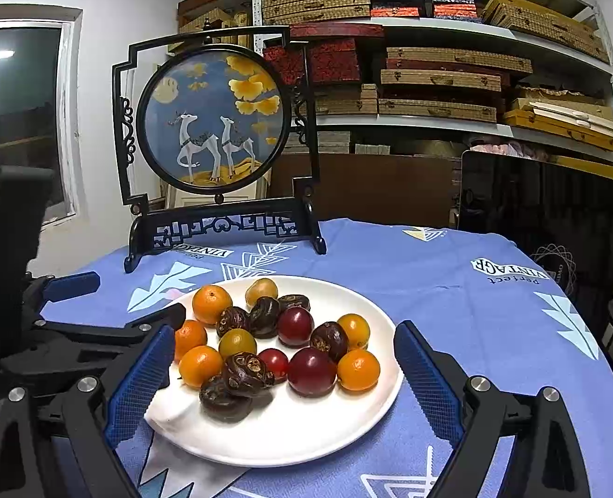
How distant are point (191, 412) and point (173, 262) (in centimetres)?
35.7

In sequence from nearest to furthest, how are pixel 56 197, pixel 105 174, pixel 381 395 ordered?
pixel 381 395 < pixel 56 197 < pixel 105 174

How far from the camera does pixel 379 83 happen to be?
1.059 meters

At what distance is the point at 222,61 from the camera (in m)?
0.445

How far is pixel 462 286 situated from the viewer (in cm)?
37.1

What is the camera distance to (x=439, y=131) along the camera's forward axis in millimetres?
1096

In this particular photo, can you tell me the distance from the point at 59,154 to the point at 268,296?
1.405m

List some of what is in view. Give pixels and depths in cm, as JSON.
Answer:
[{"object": "deer screen", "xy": [214, 124], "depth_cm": 48.6}, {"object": "fruit plate", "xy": [284, 440], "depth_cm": 17.5}]

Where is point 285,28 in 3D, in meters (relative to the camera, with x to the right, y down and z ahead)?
(-0.032, -0.434, 0.442)

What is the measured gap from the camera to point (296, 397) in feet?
0.717

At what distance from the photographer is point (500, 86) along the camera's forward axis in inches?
32.32

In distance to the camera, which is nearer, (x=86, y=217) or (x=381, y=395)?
(x=381, y=395)

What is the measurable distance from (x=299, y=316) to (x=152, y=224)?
407mm

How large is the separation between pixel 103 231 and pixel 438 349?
1.510 m

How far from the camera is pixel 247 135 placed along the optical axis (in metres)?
0.505

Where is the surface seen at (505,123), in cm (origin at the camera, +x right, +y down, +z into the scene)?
(86.5, -52.5, 92.3)

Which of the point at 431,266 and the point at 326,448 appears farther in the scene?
the point at 431,266

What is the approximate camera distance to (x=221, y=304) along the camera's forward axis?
0.298m
